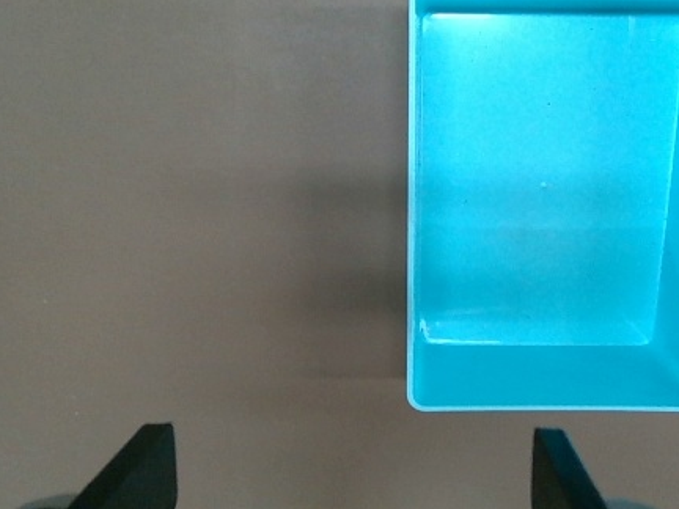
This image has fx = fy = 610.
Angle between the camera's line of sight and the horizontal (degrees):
72 degrees
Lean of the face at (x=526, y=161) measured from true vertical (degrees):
90 degrees
